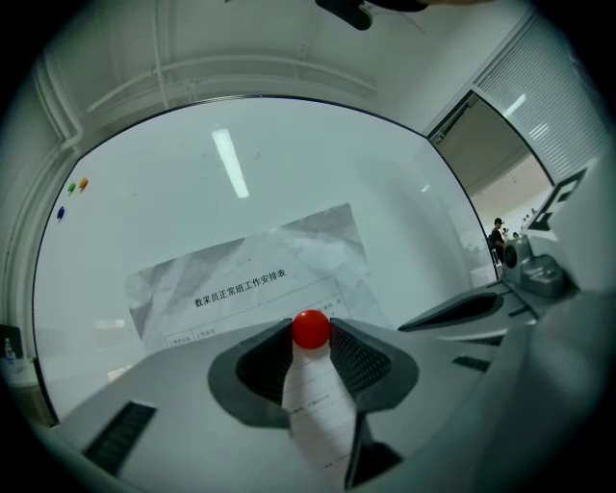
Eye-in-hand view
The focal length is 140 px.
Quick one: depth of point x=320, y=238? Give it in inches. Just the number.
5.5
Work out how far the paper near x=240, y=279 is from the camera's viewpoint. Give it in inches. Just the number.
4.4
Between the red ball near x=311, y=328 and the paper near x=240, y=279, what's the distance? Give it in inches. Just the number.
2.7
